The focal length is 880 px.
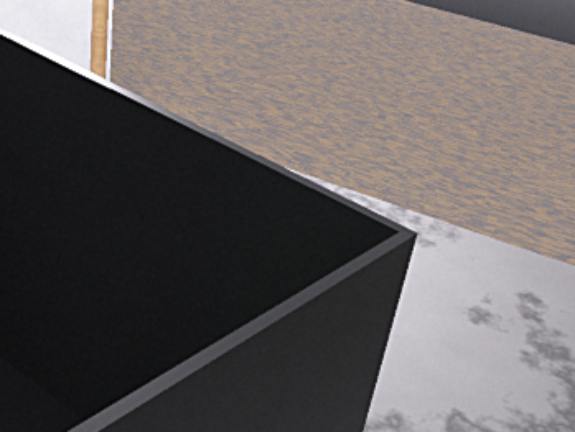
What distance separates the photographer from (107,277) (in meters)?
0.46

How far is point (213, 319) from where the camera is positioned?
16.30 inches

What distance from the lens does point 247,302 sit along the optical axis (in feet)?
1.30

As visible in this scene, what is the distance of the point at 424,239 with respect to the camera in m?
0.78

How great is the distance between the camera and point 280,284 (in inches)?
14.92

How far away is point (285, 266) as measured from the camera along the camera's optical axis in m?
0.37

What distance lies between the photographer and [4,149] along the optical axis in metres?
0.48

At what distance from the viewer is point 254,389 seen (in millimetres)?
278

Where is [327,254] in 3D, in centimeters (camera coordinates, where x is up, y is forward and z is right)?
(-1.6, 35.7, 1.6)

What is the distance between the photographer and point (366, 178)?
2761 mm
